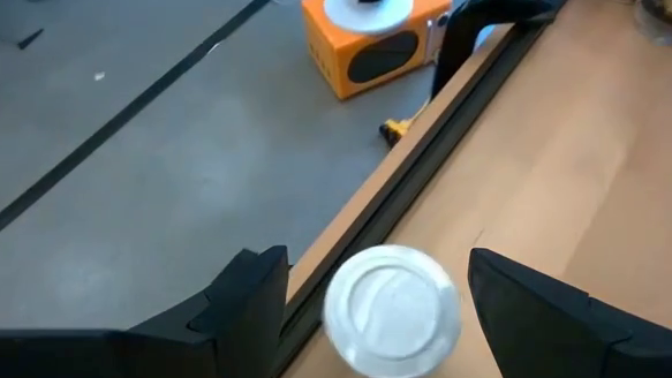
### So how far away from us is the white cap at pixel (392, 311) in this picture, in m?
0.121m from the camera.

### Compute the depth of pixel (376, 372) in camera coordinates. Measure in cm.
Its depth is about 11.4cm.

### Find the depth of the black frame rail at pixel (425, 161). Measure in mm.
About 257mm from the camera.

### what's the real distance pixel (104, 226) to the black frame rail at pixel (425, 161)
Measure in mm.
My estimate is 1311mm.

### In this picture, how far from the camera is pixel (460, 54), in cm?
Close to 32.2cm.

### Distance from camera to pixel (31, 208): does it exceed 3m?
no

